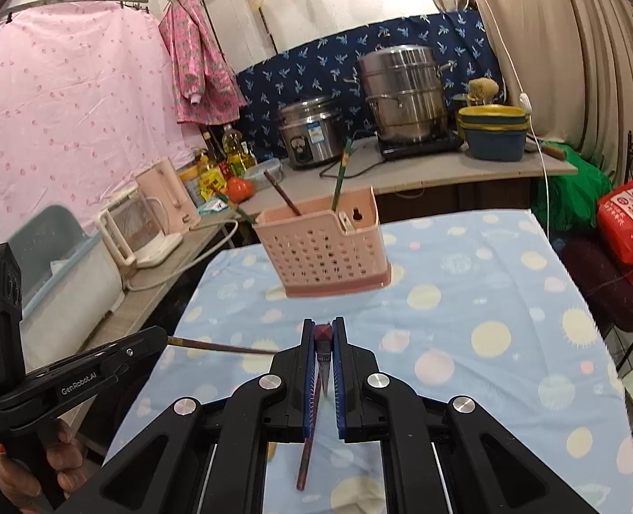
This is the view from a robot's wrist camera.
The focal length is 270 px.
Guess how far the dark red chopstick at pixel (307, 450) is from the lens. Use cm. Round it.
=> The dark red chopstick at pixel (307, 450) appears at a camera distance of 24 centimeters.
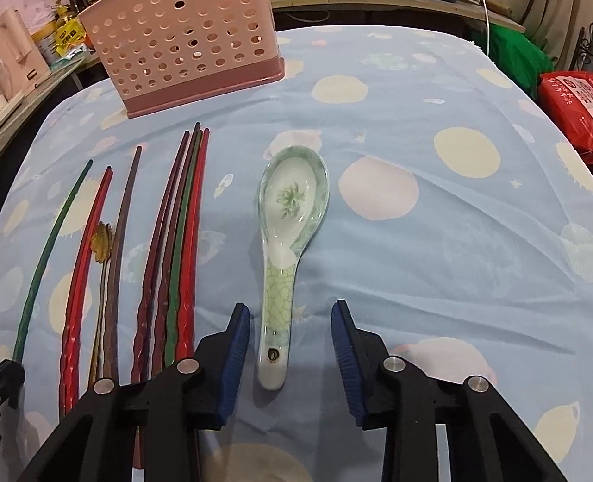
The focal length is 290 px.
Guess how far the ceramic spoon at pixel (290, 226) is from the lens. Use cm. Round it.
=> The ceramic spoon at pixel (290, 226) appears at a camera distance of 14 centimeters.
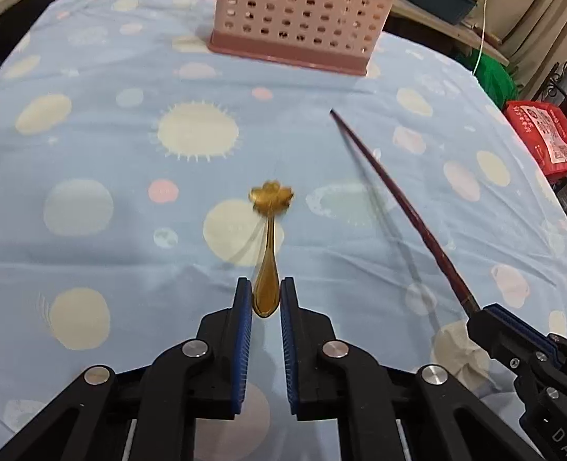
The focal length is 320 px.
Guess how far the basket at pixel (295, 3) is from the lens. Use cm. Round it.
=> The basket at pixel (295, 3) appears at a camera distance of 26 centimeters.
